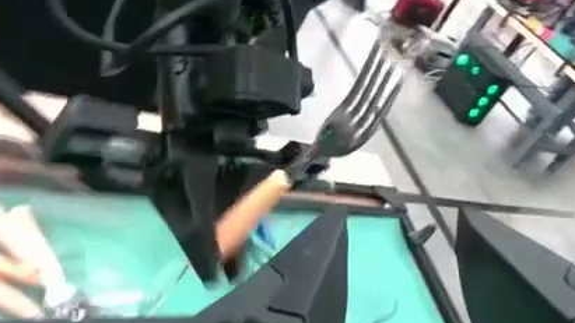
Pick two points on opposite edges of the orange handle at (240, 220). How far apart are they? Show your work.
Actual span: about 6.2 cm
Edge pixels: (218, 248), (282, 170)
Apparent span = sqrt((282 - 218)^2 + (248 - 170)^2) = 101 px
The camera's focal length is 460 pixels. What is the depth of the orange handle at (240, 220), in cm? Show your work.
Depth = focal length * actual span / apparent span = 460 * 6.2 / 101 = 28.2 cm
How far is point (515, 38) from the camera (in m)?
4.08
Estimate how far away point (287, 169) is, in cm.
33.2
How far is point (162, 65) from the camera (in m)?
0.30
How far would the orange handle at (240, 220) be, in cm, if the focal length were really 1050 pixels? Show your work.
Depth = focal length * actual span / apparent span = 1050 * 6.2 / 101 = 64.5 cm
